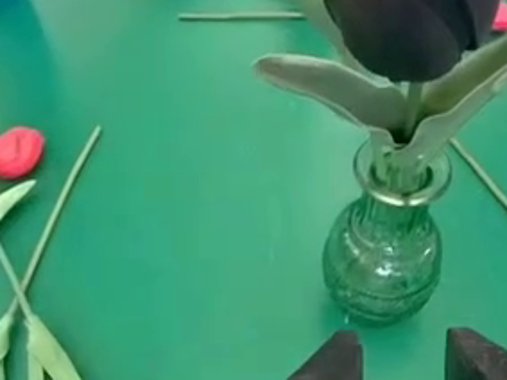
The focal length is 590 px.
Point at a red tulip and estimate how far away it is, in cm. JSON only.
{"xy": [11, 156], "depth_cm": 43.3}
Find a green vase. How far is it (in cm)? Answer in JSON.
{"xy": [382, 246], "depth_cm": 33.2}
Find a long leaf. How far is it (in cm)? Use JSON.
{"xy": [47, 348], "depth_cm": 35.6}
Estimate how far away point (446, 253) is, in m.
0.43
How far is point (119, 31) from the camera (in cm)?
55.0
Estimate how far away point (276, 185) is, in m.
0.46
